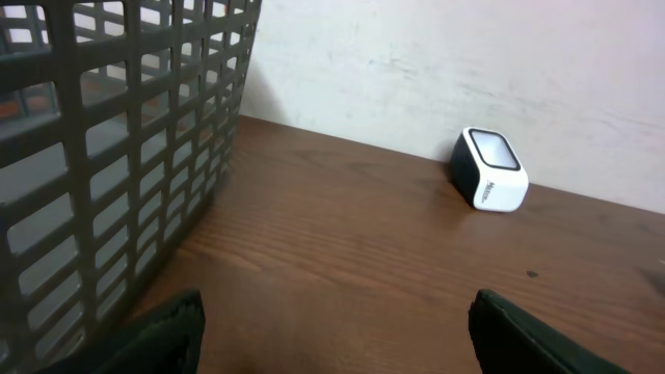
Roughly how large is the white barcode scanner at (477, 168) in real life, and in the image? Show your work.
Physical size ≈ 11.7 cm
Opposite edges: (450, 163), (527, 178)
Size in pixels = √((527 - 450)² + (178 - 163)²) = 78 px
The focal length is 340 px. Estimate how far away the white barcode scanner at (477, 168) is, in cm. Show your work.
Distance from the camera = focal length × physical size / size in pixels = 340 × 11.7 / 78 = 51.0 cm
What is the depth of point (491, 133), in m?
0.554
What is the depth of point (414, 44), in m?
0.536
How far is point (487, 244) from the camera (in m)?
0.444
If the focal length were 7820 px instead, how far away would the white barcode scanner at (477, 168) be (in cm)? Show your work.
Distance from the camera = focal length × physical size / size in pixels = 7820 × 11.7 / 78 = 1173.0 cm
